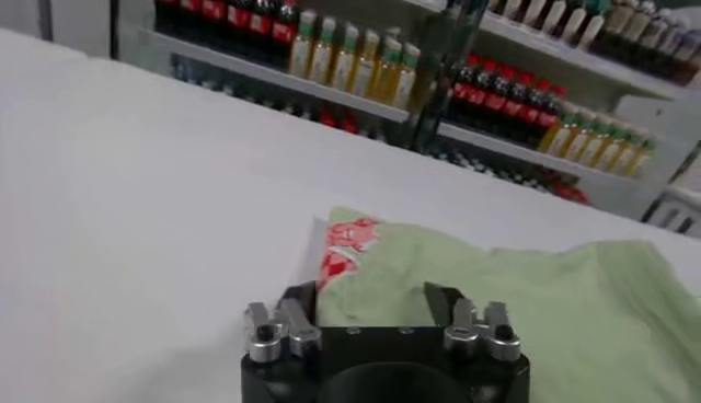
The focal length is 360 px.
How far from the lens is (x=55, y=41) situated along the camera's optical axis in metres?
1.630

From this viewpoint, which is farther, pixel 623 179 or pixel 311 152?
pixel 623 179

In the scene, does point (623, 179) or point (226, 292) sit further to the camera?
point (623, 179)

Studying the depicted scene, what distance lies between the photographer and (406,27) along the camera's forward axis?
138.9 centimetres

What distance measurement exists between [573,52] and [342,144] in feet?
3.601

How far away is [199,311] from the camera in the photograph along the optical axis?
0.204 metres

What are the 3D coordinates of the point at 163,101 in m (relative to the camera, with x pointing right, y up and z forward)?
(-0.229, 0.130, 0.441)

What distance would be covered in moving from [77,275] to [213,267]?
0.236ft

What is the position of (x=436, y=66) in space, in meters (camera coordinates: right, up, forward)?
(0.263, 0.431, 1.102)

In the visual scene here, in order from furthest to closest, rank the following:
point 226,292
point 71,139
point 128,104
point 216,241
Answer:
point 128,104, point 71,139, point 216,241, point 226,292

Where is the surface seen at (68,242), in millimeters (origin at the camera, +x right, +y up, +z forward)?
(-170, -21, 216)

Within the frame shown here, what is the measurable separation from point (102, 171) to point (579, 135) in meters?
1.471

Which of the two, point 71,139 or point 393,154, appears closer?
point 71,139

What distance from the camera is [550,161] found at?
1.314 m

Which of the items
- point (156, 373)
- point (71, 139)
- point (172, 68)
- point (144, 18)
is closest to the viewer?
point (156, 373)

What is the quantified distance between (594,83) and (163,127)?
5.789 feet

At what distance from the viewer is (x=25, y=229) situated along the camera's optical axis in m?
0.215

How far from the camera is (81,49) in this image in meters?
1.652

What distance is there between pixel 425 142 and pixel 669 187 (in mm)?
874

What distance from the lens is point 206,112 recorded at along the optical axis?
17.77 inches

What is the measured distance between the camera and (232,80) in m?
1.367

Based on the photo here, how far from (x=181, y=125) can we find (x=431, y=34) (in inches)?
40.48

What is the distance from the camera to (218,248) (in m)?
0.251
